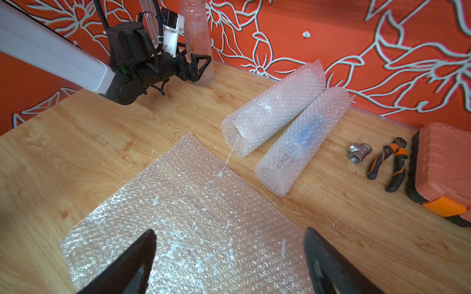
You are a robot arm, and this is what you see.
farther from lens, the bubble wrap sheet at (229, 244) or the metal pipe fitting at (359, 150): The metal pipe fitting.
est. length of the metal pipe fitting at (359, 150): 5 centimetres.
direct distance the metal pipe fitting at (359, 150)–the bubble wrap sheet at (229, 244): 34 centimetres.
